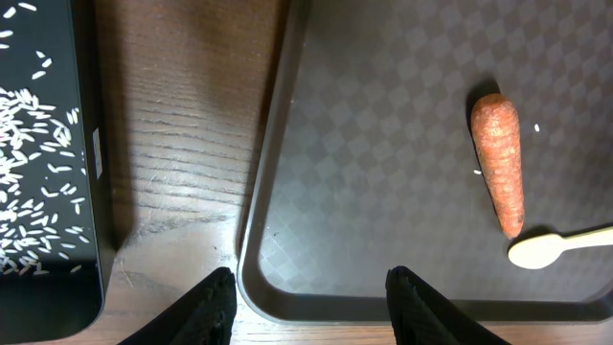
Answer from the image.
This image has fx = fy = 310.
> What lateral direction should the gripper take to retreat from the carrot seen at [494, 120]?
left
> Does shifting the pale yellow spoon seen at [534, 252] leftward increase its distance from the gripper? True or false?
false
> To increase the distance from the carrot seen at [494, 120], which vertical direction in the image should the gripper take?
down
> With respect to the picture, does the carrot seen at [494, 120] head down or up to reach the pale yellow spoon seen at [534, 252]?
down
